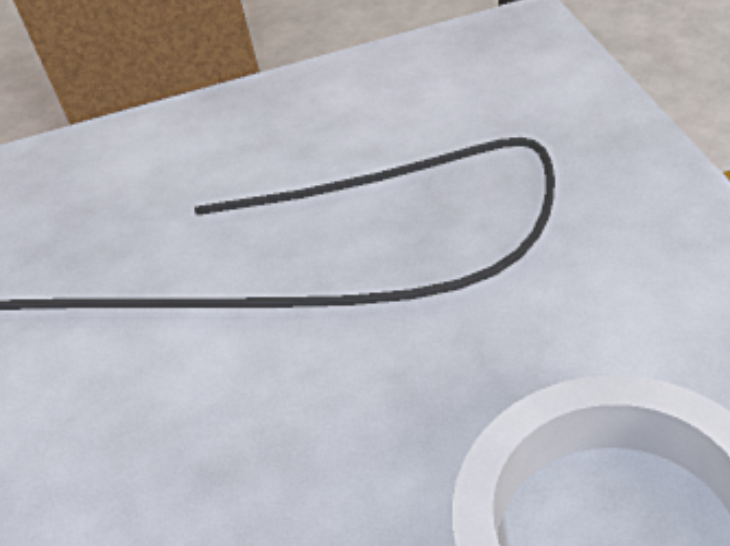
Find the depth of pixel (407, 453). Tell me briefly. Looks like 32.7cm.
Find the depth of pixel (648, 370). Tell me briefly. Looks like 33.7cm.
Find the depth of pixel (182, 226). Tell me briefly. Looks like 43.2cm.
Find the depth of pixel (564, 140). Tell me briefly. Looks like 43.7cm.
